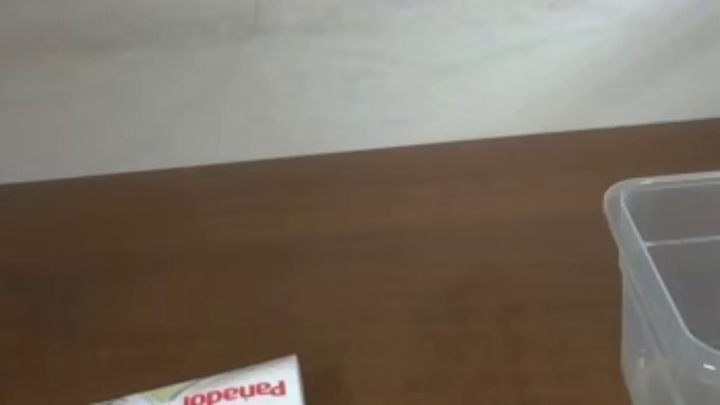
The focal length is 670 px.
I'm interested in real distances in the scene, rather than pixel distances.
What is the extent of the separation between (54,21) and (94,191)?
5.95 inches

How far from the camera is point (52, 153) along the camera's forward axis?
2.201 ft

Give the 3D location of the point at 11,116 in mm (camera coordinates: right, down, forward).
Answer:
(-323, -79, 658)

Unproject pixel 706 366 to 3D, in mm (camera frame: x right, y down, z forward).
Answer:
(108, 51, 198)

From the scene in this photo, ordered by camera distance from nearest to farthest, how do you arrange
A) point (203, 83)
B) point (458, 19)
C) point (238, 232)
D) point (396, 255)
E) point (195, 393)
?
1. point (195, 393)
2. point (396, 255)
3. point (238, 232)
4. point (458, 19)
5. point (203, 83)

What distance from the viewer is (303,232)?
515 mm

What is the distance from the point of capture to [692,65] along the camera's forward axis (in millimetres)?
574

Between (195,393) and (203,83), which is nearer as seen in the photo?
(195,393)

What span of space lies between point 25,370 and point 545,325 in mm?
308

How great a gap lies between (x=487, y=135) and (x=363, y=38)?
0.143m

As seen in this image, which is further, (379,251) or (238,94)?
(238,94)

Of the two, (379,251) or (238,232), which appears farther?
(238,232)

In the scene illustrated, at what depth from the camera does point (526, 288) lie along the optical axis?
15.99 inches

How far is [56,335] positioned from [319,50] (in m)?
0.314

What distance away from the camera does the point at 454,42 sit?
1.925 ft

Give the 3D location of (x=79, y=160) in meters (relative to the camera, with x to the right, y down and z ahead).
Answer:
(-0.267, -0.040, 0.672)

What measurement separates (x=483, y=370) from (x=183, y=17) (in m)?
0.414

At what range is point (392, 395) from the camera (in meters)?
0.344

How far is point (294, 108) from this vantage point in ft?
2.062

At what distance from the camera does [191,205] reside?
585 millimetres

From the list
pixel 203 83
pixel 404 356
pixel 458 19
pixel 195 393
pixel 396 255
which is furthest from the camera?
pixel 203 83

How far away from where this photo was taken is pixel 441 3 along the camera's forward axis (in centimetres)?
57.3

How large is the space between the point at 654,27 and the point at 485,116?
0.538ft
